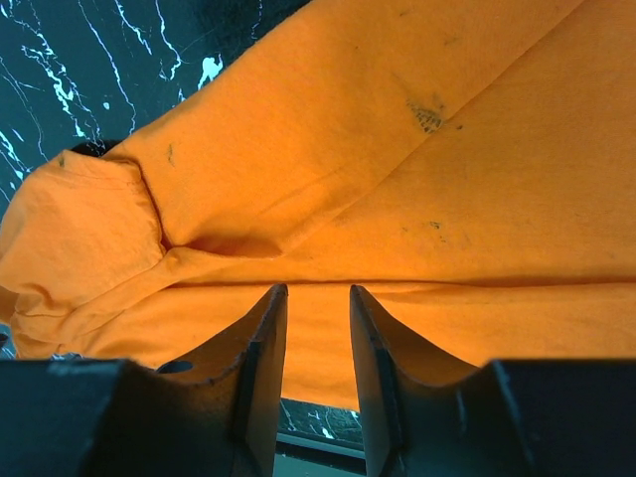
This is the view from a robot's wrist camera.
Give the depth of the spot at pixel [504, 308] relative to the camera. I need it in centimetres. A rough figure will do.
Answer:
19 cm
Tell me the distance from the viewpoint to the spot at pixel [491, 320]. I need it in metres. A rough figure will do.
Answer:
0.19 m
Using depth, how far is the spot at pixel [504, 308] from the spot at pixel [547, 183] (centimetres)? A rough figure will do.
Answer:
7 cm
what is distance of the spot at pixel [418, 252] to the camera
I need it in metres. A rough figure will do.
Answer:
0.19 m
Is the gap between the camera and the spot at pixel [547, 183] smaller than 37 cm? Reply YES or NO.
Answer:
YES
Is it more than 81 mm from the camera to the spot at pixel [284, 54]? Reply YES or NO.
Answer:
YES
